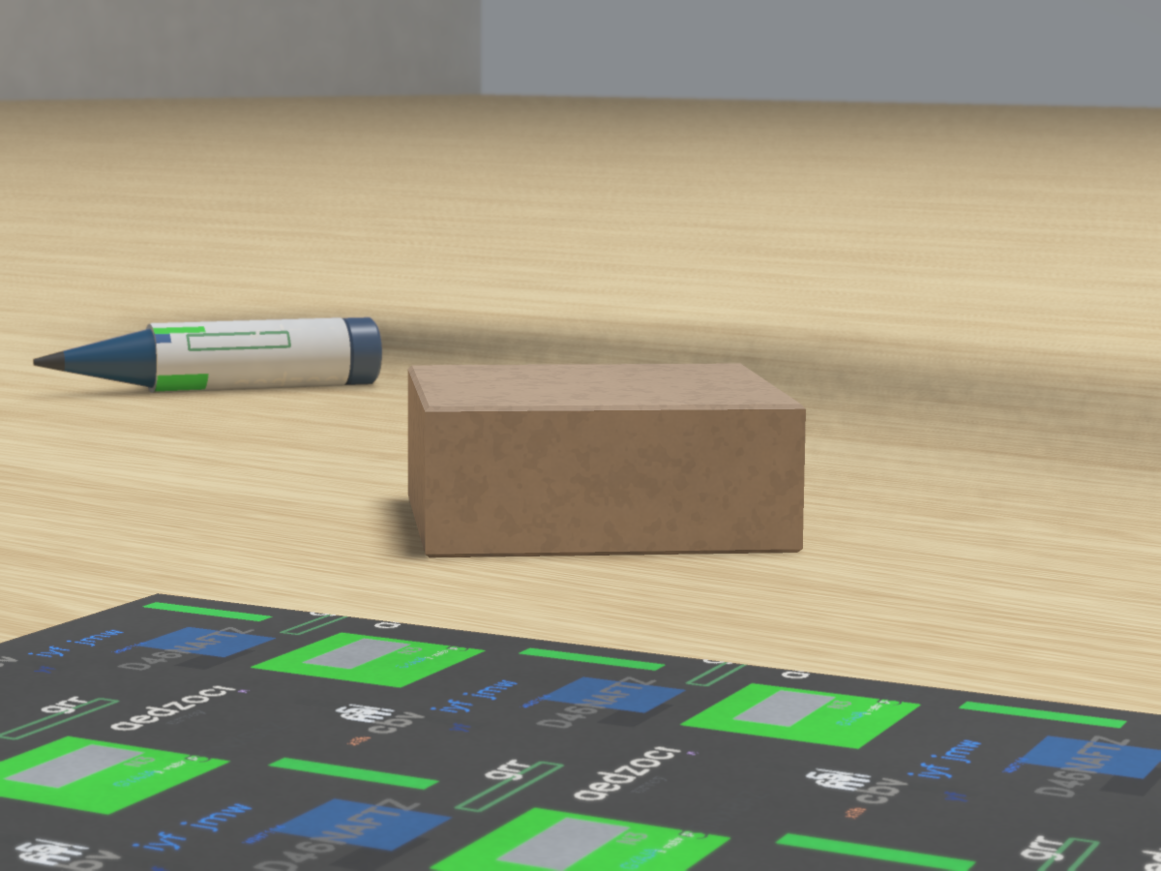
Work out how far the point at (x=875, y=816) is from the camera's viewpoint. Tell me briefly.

Its depth is about 25.8 centimeters.

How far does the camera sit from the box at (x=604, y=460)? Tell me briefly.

The box at (x=604, y=460) sits about 44.1 centimeters away.

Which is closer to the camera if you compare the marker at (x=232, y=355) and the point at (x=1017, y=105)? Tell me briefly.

The marker at (x=232, y=355) is closer.

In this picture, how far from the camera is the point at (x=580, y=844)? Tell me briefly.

24.8 centimeters, roughly.

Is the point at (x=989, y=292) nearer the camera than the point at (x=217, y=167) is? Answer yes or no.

yes

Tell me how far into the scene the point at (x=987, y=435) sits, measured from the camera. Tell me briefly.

About 59.1 centimeters.

